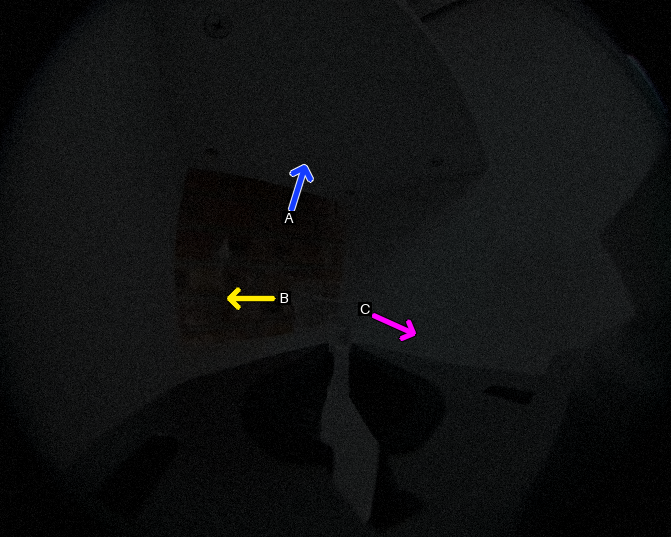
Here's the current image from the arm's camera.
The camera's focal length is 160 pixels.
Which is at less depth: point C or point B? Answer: point C
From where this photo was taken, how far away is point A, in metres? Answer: 0.166
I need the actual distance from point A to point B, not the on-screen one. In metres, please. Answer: 0.253
